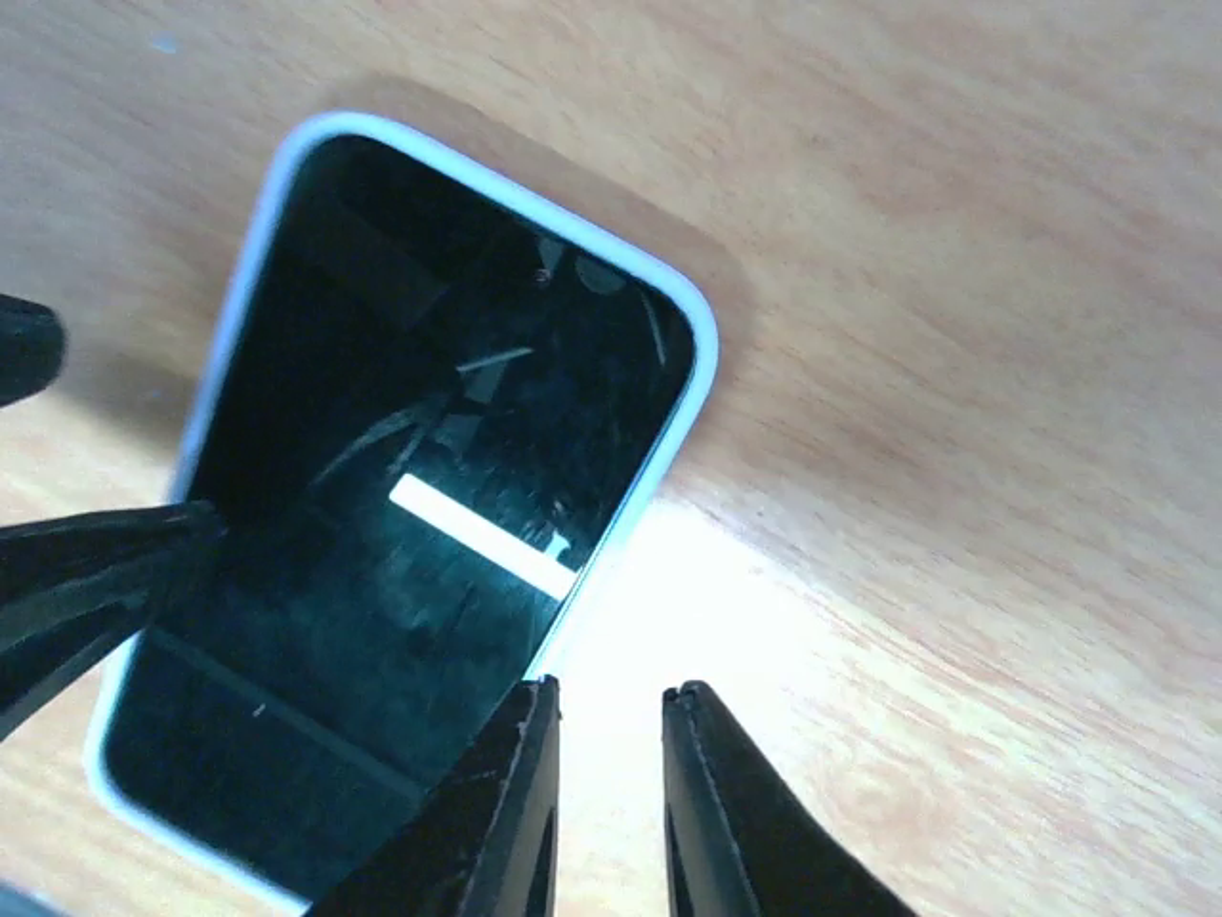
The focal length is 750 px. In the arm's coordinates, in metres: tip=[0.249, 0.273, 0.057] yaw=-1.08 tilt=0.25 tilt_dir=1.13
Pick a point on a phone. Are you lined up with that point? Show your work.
Phone: pixel (455, 383)
Where the gripper would land: (648, 578)
Gap right in the picture ≈ -0.031 m
Gap up in the picture ≈ 0.037 m
Picture right, in the arm's axes = (cos(yaw), sin(yaw)) = (cos(-1.08), sin(-1.08)) = (0.471, -0.882)
Picture up, in the arm's axes = (-sin(yaw), cos(yaw)) = (0.882, 0.471)
Move = gap right × picture right + gap up × picture up = -0.031 × (0.471, -0.882) + 0.037 × (0.882, 0.471) = (0.018, 0.045) m
Target = tip + move = (0.249, 0.273) + (0.018, 0.045) = (0.267, 0.318) m
Distance to move = √(0.018² + 0.045²) = 0.048 m
Lined up (within 0.02 m)? 0.048 ≥ 0.02, so no
